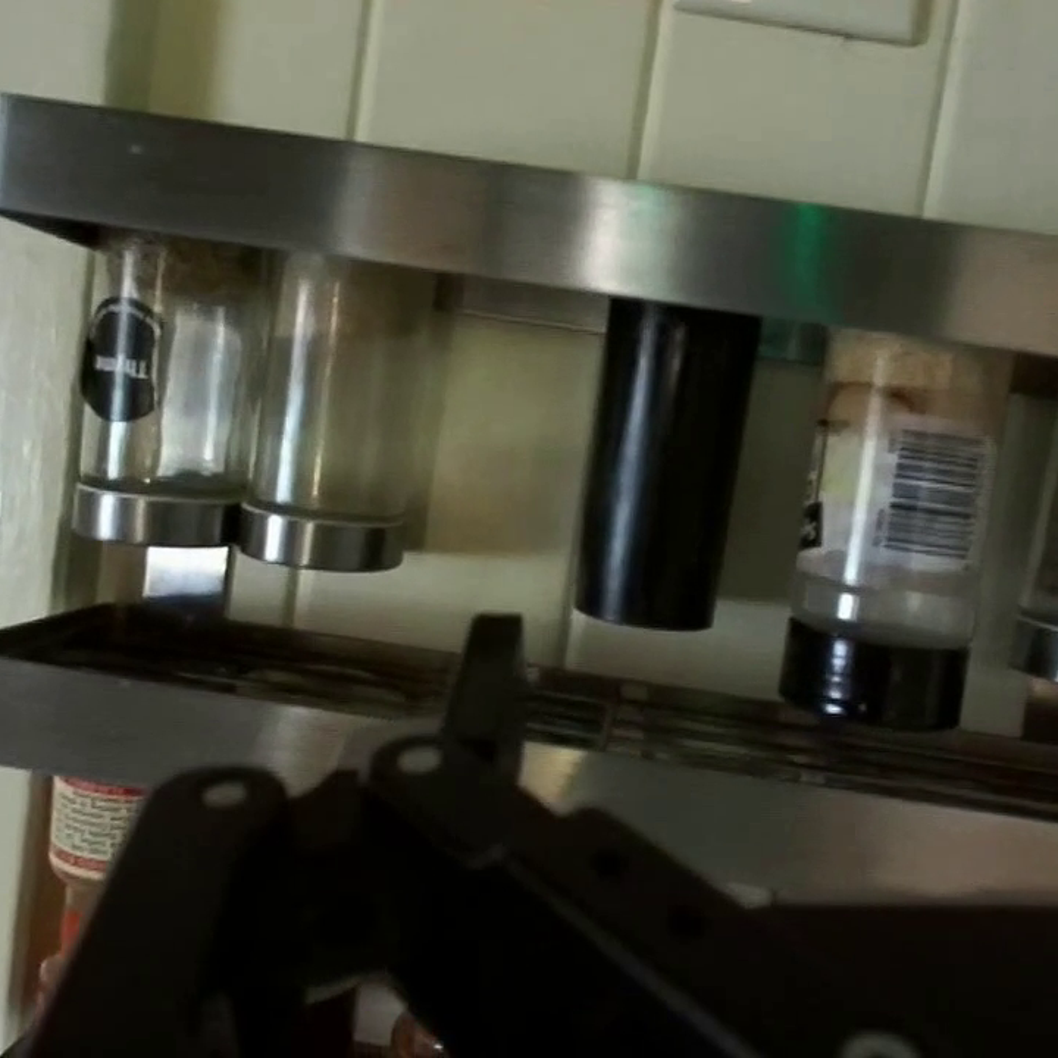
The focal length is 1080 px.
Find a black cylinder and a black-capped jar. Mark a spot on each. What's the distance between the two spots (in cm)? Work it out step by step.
Black cylinder: at (670, 465), depth ≈ 27.2 cm
Black-capped jar: at (898, 506), depth ≈ 24.6 cm
Offset in the image plane ≈ 5.2 cm
Depth offset = 27.2 − 24.6 = 2.6 cm
Straight-line distance = √(offset in the image plane² + depth offset²) = √(5.2² + 2.6²) = 5.8 cm
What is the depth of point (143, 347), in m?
0.280
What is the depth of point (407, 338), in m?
0.292
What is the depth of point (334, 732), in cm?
24.6
